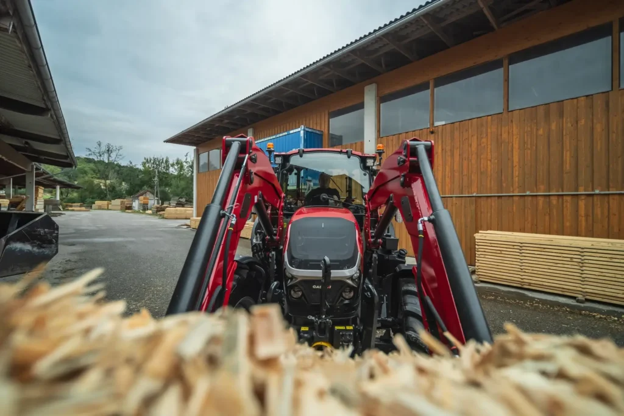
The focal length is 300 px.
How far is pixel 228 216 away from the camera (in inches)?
83.5

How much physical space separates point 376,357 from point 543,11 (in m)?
8.07

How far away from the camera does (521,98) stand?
6.48m

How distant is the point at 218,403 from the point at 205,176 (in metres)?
17.2

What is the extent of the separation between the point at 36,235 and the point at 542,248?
876 centimetres

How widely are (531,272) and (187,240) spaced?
36.5 ft

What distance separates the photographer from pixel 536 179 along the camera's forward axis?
6.31 metres

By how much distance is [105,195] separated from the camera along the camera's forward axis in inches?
2579

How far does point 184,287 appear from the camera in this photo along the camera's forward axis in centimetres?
174

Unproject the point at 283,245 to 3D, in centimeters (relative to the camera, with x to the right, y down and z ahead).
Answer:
(-29, 38, 302)

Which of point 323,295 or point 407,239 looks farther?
point 407,239

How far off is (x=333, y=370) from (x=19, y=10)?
192 inches

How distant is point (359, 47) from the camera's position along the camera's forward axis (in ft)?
25.5

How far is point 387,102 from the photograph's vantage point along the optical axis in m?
8.81

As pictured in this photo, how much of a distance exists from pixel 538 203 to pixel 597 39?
10.4 ft

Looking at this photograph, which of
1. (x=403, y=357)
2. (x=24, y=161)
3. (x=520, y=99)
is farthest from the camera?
(x=24, y=161)

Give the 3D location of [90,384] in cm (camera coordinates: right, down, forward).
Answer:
(-44, 35, 61)

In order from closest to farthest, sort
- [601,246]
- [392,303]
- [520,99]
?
[392,303] < [601,246] < [520,99]

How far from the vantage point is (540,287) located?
5375 mm

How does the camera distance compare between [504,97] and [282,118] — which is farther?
[282,118]

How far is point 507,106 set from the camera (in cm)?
664

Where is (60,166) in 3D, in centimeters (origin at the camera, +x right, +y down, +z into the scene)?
(-1090, -180, 1308)

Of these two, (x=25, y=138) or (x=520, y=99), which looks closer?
(x=520, y=99)
